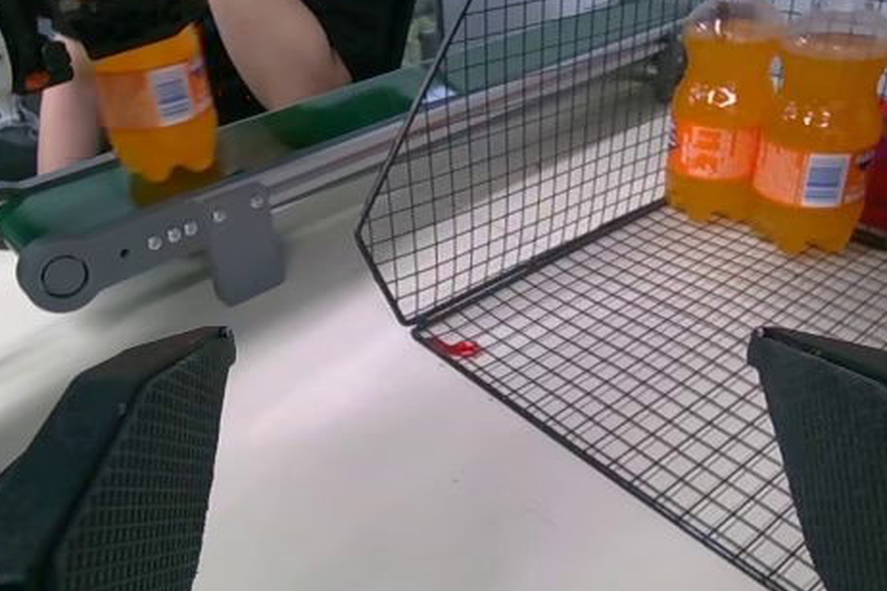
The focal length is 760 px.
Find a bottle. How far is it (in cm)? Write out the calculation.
Position in the image: (838, 50)
Edges: (779, 93), (882, 114)
Size in pixels = √((882 − 779)² + (114 − 93)²) = 105 px
Real size ≈ 5.3 cm
Distance = focal length × real size ÷ size in pixels = 760 × 5.3 ÷ 105 = 38.4 cm
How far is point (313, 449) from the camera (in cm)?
34.5
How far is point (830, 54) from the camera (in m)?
0.387
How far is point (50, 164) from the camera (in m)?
0.751
